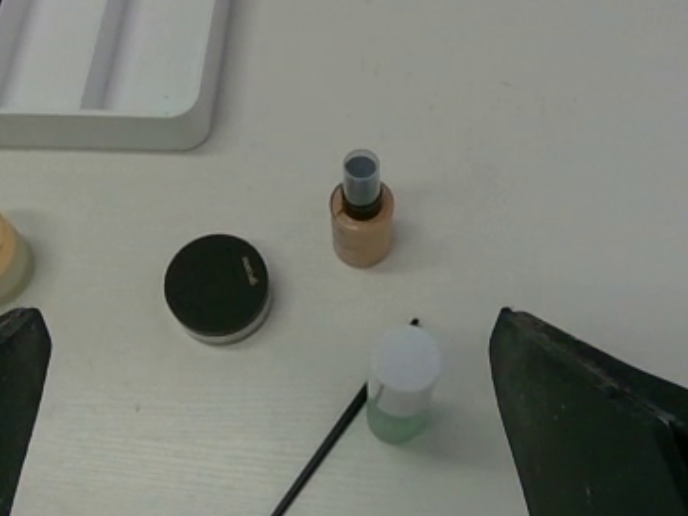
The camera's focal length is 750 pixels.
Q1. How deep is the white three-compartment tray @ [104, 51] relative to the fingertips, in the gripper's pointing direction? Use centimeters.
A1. 36.7 centimeters

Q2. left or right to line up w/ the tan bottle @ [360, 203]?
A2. Right

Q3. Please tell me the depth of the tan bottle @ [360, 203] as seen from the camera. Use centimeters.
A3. 39.9 centimeters

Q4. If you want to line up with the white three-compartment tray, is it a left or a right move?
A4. Left

